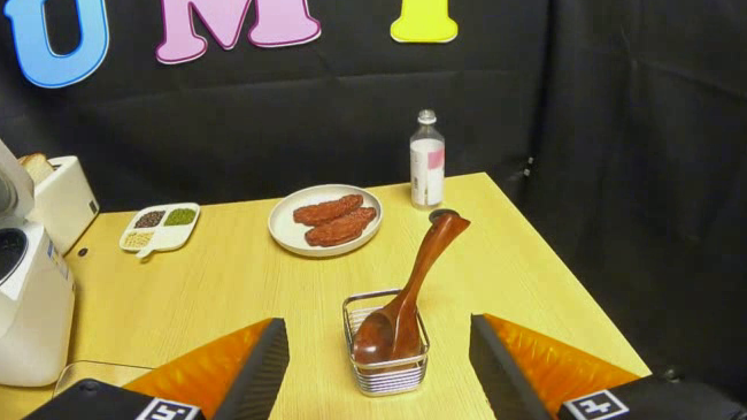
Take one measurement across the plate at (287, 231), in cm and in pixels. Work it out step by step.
Physical size ≈ 20.6 cm
Edges: (269, 220), (382, 220)
Size in the image = 382 - 269 = 113 px
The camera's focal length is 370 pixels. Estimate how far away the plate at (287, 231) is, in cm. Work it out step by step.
Depth = focal length · physical size / size in the image = 370 · 20.6 / 113 = 67.5 cm
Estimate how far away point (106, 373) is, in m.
0.312
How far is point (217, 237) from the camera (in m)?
0.628
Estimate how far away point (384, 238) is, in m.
0.602
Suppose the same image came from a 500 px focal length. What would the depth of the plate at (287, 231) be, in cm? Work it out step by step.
Depth = focal length · physical size / size in the image = 500 · 20.6 / 113 = 91.2 cm
